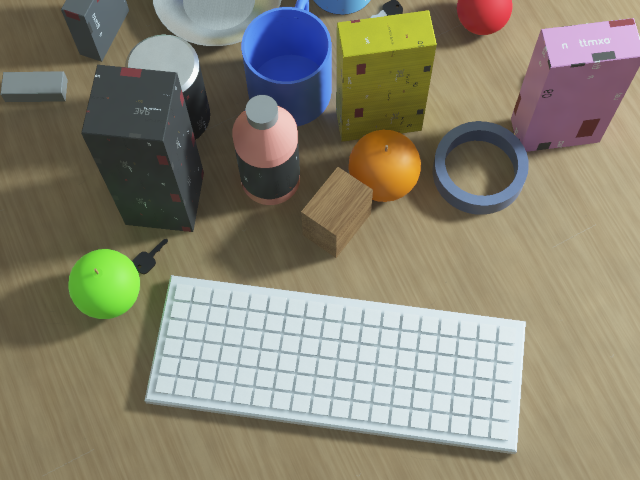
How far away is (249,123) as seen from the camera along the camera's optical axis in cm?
95.6

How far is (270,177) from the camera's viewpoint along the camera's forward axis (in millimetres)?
1013

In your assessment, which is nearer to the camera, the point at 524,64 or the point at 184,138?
the point at 184,138

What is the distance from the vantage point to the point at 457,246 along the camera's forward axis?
105.5cm

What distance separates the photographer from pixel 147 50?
101.9cm

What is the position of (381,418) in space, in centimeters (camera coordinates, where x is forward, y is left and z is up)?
(97.2, -5.8, -17.0)

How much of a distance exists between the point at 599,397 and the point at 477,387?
0.122 metres

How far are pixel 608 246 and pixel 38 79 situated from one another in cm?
63.3

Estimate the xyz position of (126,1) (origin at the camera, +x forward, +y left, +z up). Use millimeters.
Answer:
(1172, 222, 273)

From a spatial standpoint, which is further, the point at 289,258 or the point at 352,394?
the point at 289,258

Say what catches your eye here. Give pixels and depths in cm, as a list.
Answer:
- box [383, 73]: 98.2 cm
- key [390, 9]: 115.9 cm

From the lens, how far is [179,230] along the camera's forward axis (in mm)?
1064

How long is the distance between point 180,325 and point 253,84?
0.259 metres

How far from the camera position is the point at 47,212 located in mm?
1074

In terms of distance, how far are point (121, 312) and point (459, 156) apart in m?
0.390

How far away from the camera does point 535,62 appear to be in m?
0.983

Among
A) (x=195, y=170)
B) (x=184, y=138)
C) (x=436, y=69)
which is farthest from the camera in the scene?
(x=436, y=69)

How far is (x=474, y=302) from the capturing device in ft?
3.387
